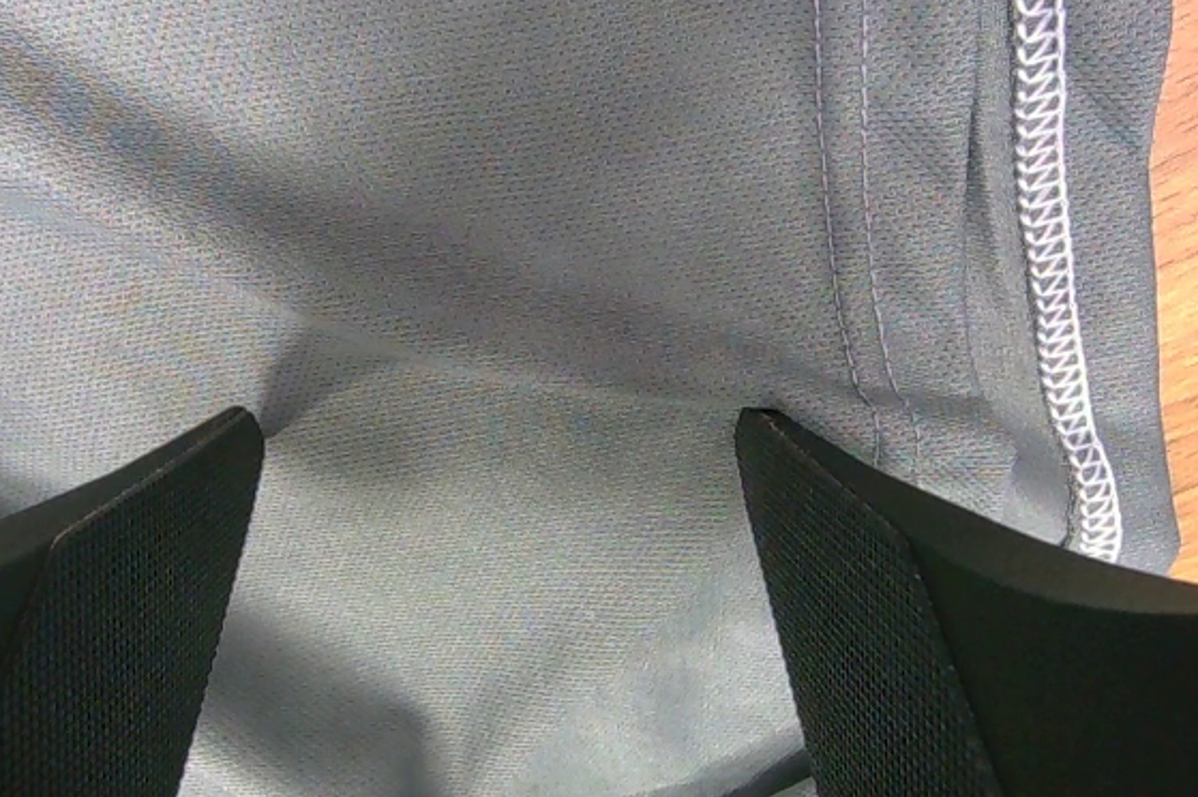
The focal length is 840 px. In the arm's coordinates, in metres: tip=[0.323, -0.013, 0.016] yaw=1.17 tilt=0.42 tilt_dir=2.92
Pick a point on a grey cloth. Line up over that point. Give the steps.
Grey cloth: pixel (521, 121)
Spot straight below the gripper: (495, 412)
Error right in the picture ~ 0.006 m
Error up in the picture ~ 0.053 m
Picture right, in the arm's axes = (cos(yaw), sin(yaw)) = (cos(1.17), sin(1.17)) = (0.390, 0.921)
Picture up, in the arm's axes = (-sin(yaw), cos(yaw)) = (-0.921, 0.390)
Move = error right * picture right + error up * picture up = 0.006 * (0.390, 0.921) + 0.053 * (-0.921, 0.390) = (-0.046, 0.026) m
New position = tip + move = (0.323, -0.013) + (-0.046, 0.026) = (0.277, 0.013) m
Distance to move = sqrt((-0.046)**2 + 0.026**2) = 0.053 m
Lined up before moving (within 0.02 m)? 0.053 >= 0.02, so no
